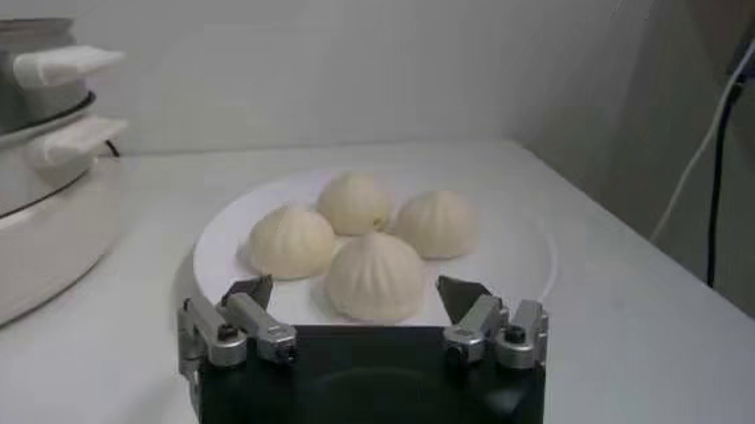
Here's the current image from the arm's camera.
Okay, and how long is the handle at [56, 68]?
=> 0.085 m
